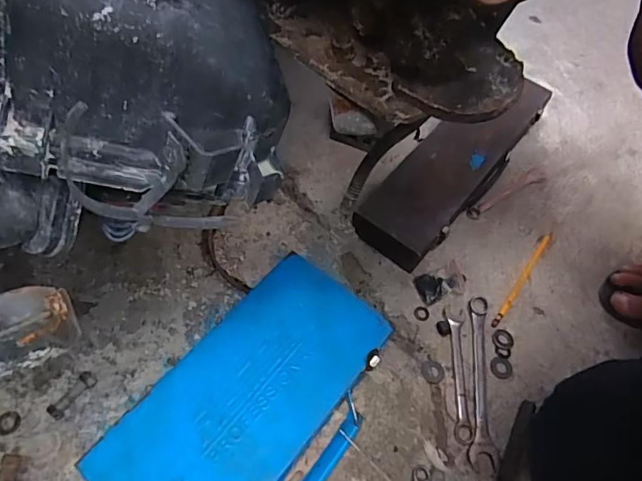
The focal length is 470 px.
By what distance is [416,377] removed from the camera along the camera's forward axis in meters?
0.567

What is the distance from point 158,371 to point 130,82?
1.323 feet

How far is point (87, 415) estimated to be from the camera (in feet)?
1.658

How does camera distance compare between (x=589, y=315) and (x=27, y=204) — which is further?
(x=589, y=315)

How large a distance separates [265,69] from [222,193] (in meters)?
0.072

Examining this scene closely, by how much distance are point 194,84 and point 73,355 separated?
17.30 inches

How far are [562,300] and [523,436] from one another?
20.2cm

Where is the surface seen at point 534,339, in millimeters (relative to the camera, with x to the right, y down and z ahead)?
(275, 127, 616)

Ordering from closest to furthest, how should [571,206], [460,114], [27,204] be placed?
[460,114]
[27,204]
[571,206]

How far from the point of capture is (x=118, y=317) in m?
0.569

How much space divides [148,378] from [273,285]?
175mm

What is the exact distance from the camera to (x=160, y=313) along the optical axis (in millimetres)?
574

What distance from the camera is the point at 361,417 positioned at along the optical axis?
0.512m

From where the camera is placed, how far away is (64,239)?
10.30 inches

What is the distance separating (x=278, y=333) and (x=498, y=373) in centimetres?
28.2

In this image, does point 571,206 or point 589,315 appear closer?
point 589,315

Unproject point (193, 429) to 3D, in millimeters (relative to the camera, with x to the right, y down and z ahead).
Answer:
(-123, 182, 460)

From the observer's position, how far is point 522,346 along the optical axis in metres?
0.609

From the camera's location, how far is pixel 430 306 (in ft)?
2.043

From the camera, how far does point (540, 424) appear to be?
322 mm

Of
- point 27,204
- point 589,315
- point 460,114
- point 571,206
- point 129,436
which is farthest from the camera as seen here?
point 571,206

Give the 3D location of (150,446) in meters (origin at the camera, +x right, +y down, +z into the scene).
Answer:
(-0.160, 0.193, 0.446)

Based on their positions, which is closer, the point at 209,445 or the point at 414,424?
the point at 209,445
